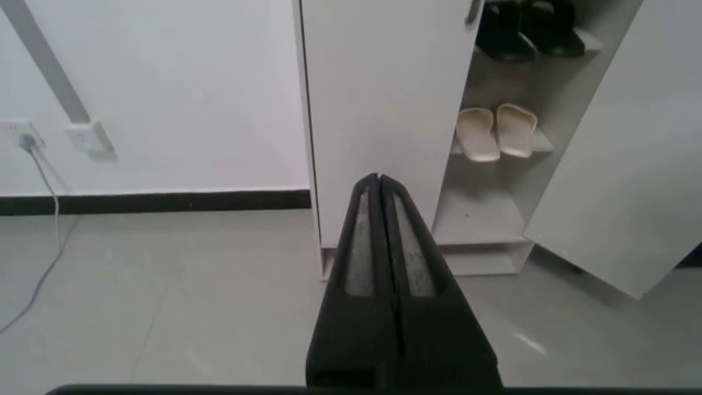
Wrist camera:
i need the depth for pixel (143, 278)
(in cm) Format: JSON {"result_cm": 90.0}
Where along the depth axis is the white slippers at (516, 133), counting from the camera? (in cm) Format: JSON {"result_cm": 72.5}
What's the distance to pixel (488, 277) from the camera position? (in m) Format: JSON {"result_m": 0.919}
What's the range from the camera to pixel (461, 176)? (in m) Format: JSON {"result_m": 0.958}
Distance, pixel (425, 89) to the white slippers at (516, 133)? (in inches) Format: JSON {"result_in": 11.3}
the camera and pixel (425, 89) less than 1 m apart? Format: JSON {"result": true}
